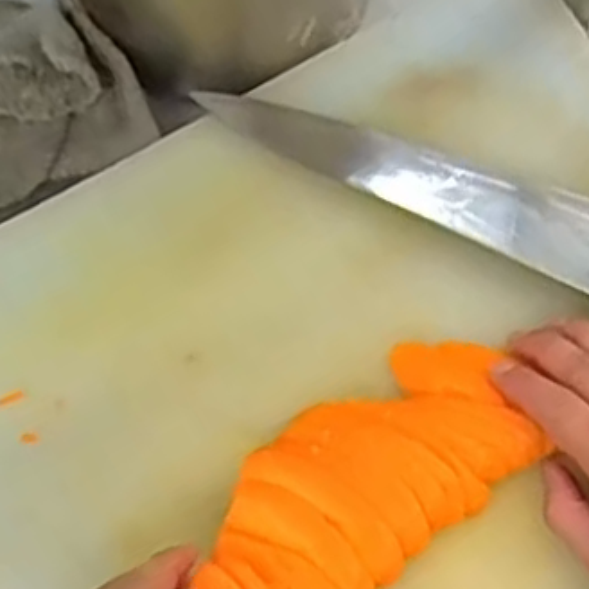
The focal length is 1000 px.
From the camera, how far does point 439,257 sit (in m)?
0.49

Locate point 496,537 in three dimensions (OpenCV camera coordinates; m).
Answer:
(0.093, 0.112, 0.448)

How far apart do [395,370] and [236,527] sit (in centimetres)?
10.6

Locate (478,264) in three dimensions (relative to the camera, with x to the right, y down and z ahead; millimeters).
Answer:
(89, -14, 487)

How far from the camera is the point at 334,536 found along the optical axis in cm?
44.0

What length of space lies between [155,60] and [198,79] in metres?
0.02

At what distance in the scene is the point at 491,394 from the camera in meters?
0.46

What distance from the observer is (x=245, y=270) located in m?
0.51

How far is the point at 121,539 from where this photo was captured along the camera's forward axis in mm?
470

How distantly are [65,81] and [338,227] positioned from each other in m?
0.15

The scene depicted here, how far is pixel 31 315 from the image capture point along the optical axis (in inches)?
20.06

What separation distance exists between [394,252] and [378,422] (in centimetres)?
8.8

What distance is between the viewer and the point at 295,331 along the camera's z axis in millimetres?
497

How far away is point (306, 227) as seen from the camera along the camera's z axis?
1.663 feet

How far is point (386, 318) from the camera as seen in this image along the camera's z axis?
19.35 inches

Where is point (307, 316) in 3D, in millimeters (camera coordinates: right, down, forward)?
(7, 12, 498)

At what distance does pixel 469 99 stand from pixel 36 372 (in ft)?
0.81

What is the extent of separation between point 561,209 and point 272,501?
0.655 ft
